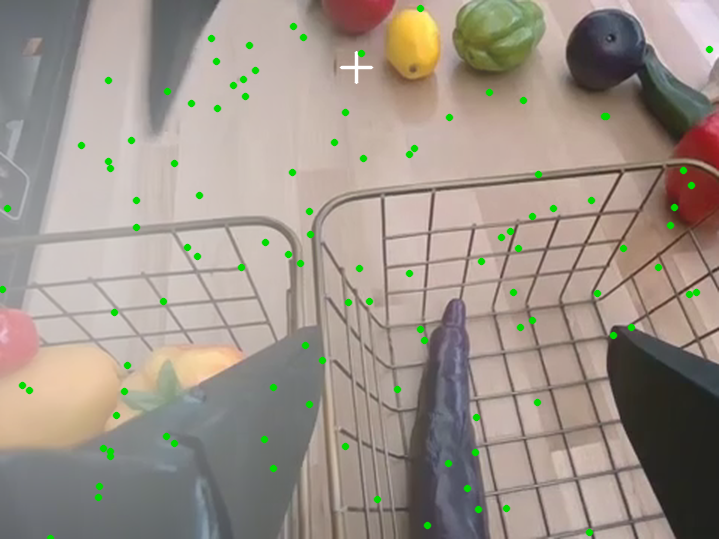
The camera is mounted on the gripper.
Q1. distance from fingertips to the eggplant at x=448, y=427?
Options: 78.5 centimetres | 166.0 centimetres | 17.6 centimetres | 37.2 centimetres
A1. 17.6 centimetres

